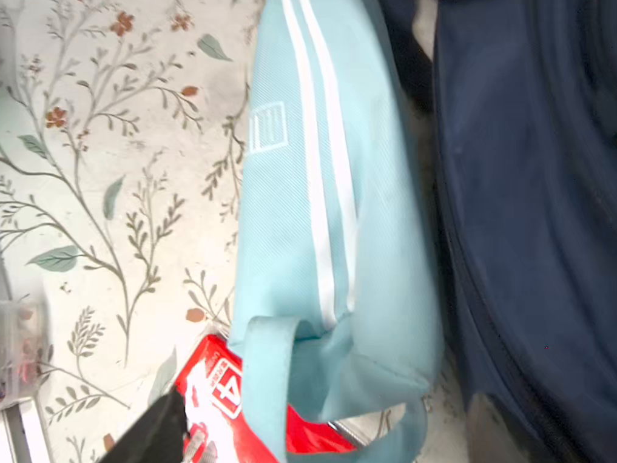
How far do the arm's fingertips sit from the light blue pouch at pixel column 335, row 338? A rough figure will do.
Distance from the fingertips to the light blue pouch: 69 mm.
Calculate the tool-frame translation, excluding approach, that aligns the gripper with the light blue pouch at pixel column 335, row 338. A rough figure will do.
It's 4 mm to the right and 38 mm down in the gripper's frame.
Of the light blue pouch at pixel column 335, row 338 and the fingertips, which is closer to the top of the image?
The light blue pouch at pixel column 335, row 338 is closer to the top edge than the fingertips.
